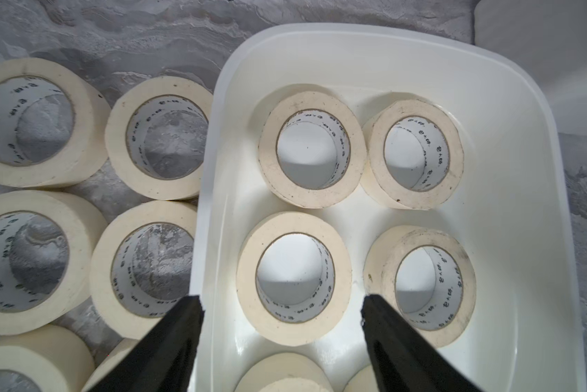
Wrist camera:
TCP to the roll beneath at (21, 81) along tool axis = 176 millimetres.
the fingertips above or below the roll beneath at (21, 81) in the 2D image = Below.
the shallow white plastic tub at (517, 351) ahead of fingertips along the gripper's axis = 75 millimetres.
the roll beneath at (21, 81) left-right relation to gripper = Left.
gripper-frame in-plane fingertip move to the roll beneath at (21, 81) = Left 249 millimetres / up 64 millimetres.
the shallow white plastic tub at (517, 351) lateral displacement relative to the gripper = Right 239 millimetres.
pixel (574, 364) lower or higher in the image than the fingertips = Lower.
